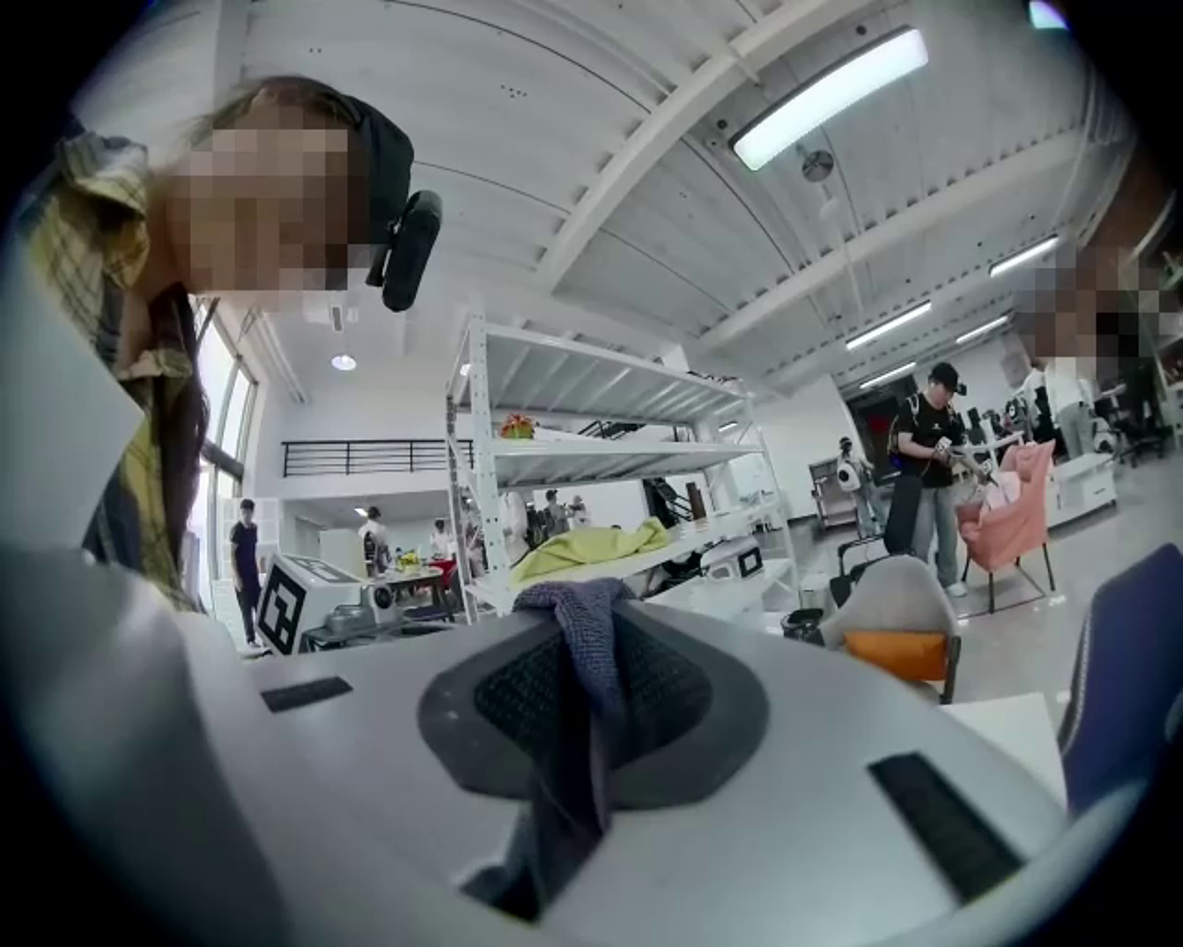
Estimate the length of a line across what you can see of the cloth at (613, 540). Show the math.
Actual size ≈ 54.3 cm
Edge pixels: (521, 562), (663, 529)
Size in pixels = √((663 - 521)² + (562 - 529)²) = 146 px
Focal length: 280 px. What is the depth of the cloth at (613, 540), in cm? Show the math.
Depth = focal length × actual size / size in pixels = 280 × 54.3 / 146 = 104.1 cm
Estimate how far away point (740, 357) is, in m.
3.500
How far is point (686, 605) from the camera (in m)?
1.377
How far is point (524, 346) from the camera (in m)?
0.984
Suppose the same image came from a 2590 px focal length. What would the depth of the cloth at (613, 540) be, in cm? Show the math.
Depth = focal length × actual size / size in pixels = 2590 × 54.3 / 146 = 963.3 cm
